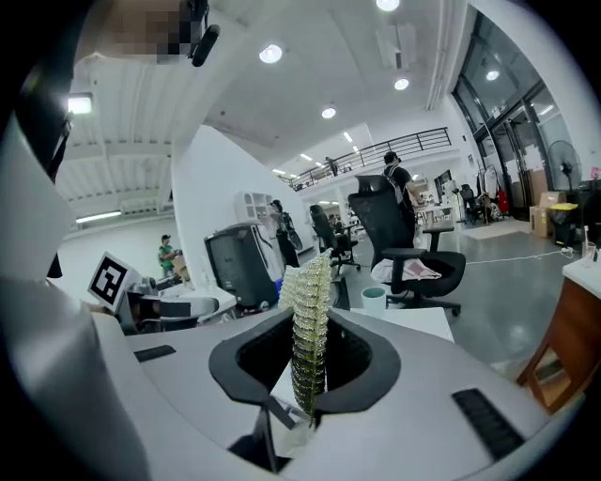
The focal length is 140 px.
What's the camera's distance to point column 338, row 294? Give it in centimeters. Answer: 47.2 centimeters
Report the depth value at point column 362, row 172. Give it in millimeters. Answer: 5144 millimeters
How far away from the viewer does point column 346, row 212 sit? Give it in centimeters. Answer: 576.5 centimeters
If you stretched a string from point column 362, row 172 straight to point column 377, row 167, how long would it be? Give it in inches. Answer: 25.5 inches
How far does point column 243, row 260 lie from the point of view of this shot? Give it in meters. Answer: 1.430 meters
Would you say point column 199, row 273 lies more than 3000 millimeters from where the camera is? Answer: No
